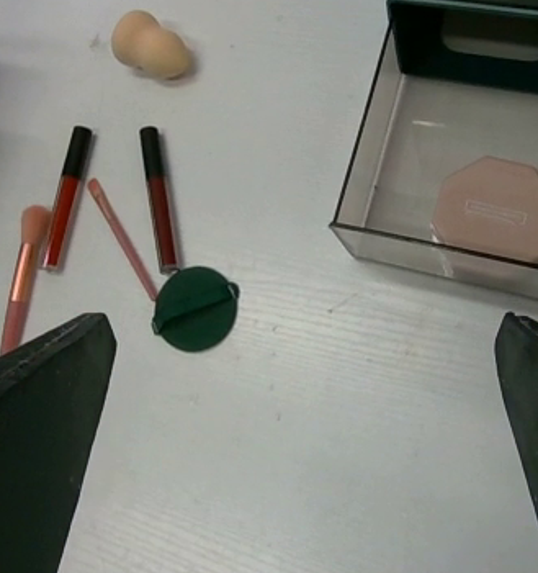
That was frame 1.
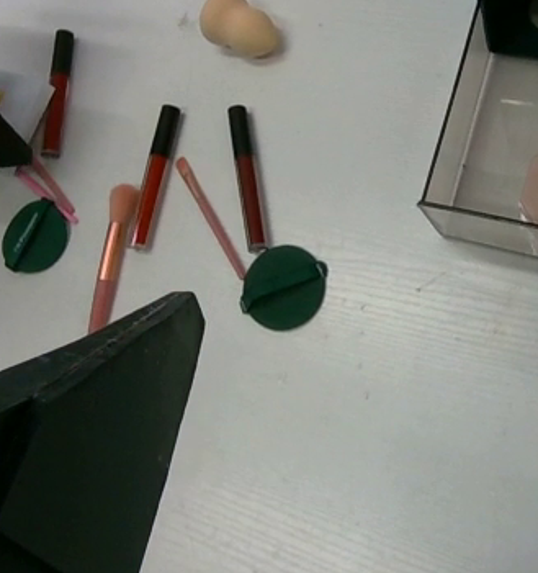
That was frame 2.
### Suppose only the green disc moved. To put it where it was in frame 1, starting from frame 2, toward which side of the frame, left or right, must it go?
left

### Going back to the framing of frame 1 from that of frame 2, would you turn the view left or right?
right

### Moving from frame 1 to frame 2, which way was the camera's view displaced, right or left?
left

